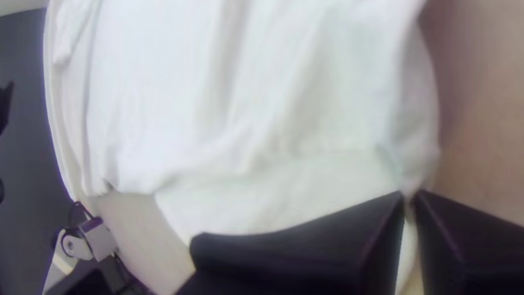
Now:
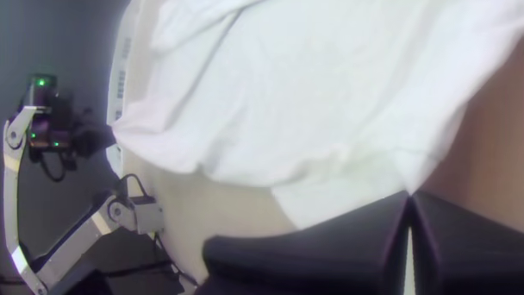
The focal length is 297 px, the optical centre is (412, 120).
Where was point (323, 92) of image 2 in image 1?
[168, 65]
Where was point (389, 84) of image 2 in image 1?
[228, 31]
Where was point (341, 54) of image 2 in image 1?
[177, 7]
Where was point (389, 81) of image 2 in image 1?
[226, 26]
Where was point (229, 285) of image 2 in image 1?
on the gripper
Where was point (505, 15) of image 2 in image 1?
out of view
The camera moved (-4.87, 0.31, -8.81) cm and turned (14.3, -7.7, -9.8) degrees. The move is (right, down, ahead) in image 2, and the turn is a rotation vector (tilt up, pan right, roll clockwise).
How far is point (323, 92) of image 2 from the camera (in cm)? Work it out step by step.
Match in image 1: (168, 65)
Lens distortion: too large to triangulate
Depth by eye ≈ 24.7 cm
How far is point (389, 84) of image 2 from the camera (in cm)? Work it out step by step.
Match in image 1: (228, 31)
Lens distortion: too large to triangulate
Depth by eye ≈ 22.5 cm
